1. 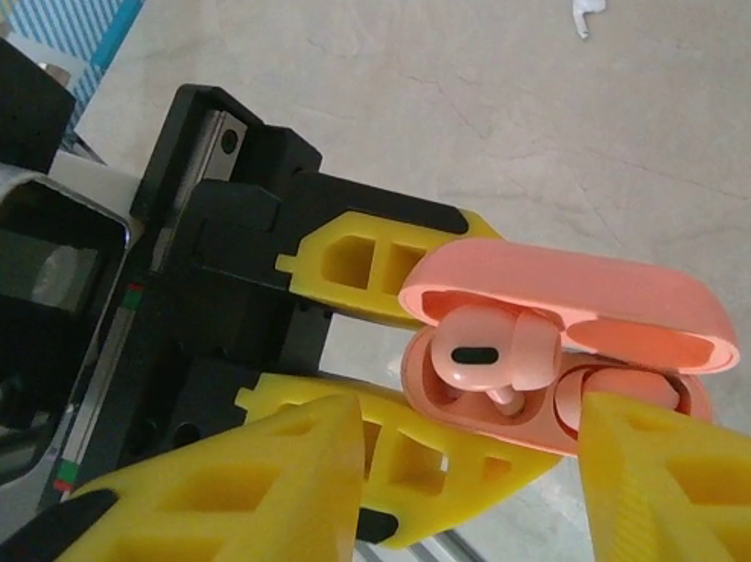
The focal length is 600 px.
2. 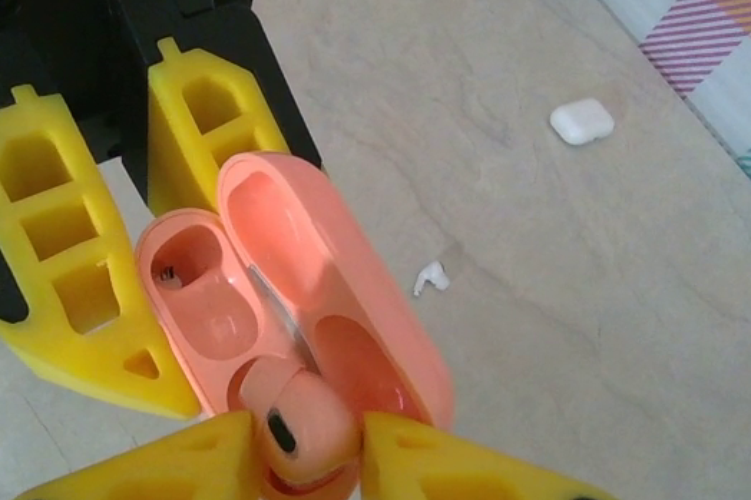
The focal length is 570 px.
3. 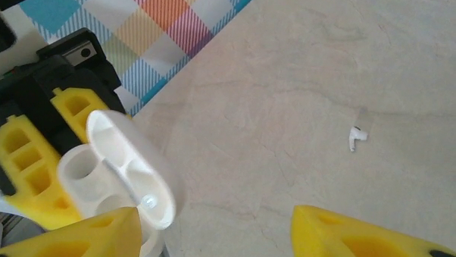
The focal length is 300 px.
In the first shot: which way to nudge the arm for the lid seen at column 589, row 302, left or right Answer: I'd say right.
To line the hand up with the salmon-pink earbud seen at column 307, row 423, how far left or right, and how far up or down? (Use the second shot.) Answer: That's 0.000 metres right and 0.011 metres up.
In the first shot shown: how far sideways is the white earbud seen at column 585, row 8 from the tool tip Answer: That's 0.081 metres right.
